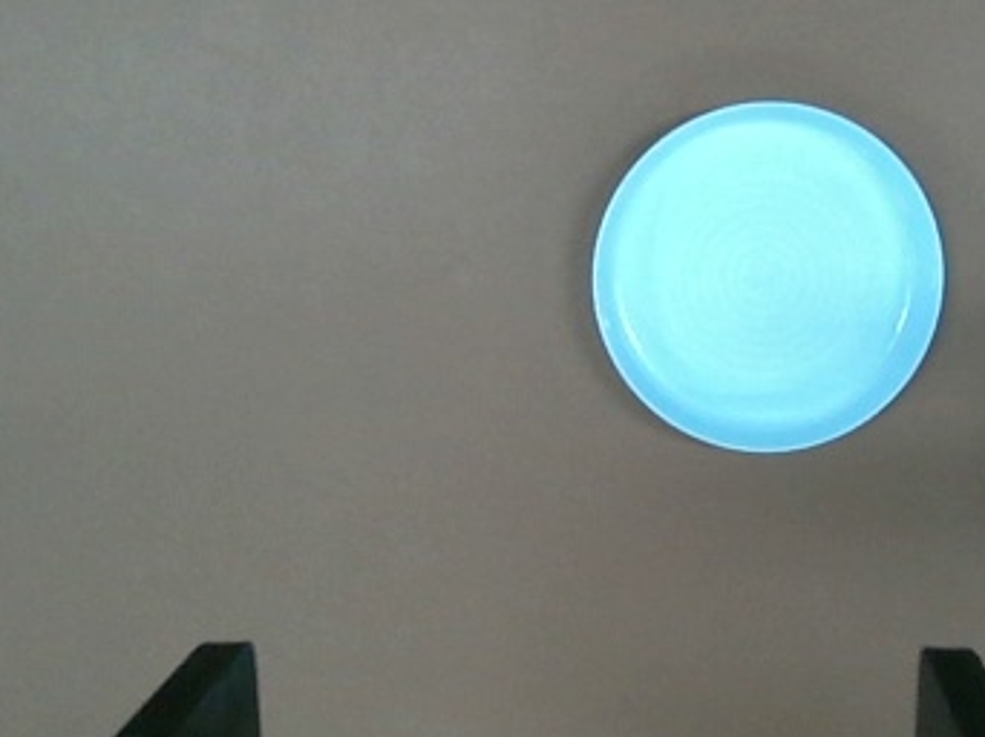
**Set the gripper width for the light blue plate: how wide is it?**
18.6 centimeters

**How far is the light blue plate from where the picture was taken?**
60.5 centimeters

